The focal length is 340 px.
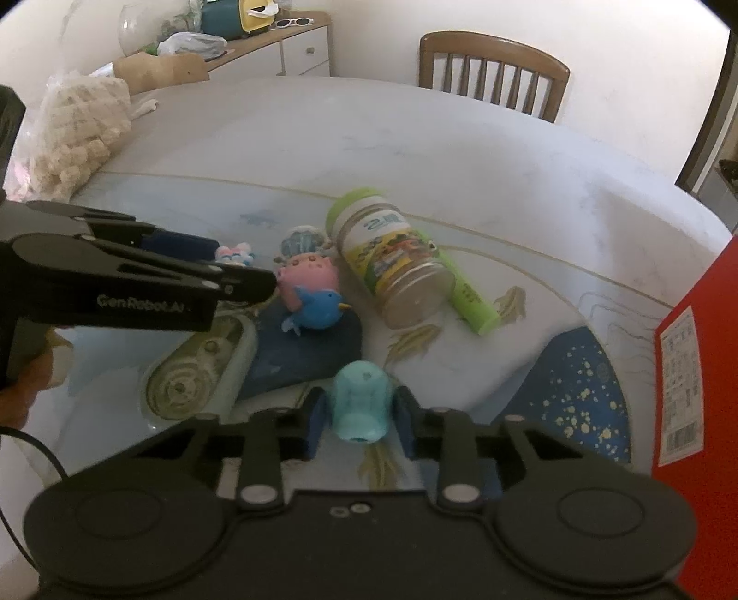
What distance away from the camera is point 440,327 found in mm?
197

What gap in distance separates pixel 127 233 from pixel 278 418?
0.496 feet

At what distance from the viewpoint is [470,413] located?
16.8cm

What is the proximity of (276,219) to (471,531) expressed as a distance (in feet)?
0.813

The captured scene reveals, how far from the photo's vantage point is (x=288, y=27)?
0.722 meters

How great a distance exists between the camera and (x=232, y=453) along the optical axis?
8.4cm

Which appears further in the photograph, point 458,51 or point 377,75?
point 377,75

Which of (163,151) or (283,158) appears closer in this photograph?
(283,158)

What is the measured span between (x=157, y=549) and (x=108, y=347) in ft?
0.689

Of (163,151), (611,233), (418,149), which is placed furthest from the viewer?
(163,151)

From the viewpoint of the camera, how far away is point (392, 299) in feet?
0.561

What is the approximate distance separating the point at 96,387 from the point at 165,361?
6.8 centimetres

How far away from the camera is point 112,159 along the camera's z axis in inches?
13.80

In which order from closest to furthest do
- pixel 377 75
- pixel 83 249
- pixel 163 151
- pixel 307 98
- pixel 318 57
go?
pixel 83 249, pixel 163 151, pixel 307 98, pixel 318 57, pixel 377 75

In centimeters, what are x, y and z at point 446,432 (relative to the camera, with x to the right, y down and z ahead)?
(2.2, 3.0, 8.4)

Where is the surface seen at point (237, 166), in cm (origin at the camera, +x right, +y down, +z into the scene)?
(-12.3, -14.8, 30.1)

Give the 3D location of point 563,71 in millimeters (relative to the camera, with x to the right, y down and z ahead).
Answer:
(577, -700, 664)

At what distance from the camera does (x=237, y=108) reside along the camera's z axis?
393 millimetres

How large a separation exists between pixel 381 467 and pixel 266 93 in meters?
0.511

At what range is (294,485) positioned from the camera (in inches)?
5.83

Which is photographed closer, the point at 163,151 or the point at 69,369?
the point at 69,369

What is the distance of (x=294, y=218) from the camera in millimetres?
252

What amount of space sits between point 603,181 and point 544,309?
0.233 metres
